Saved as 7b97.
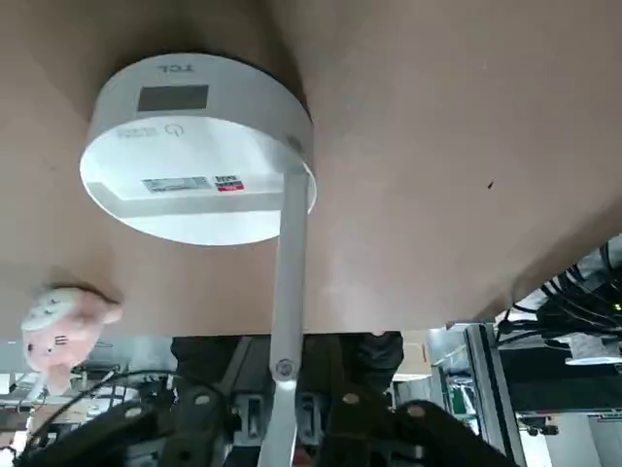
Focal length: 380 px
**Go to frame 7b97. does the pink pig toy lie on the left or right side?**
left

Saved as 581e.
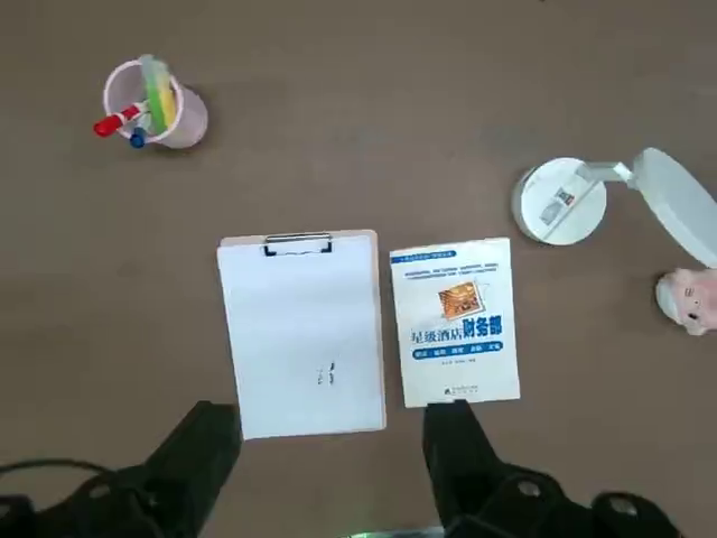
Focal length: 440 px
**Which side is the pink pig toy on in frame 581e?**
right

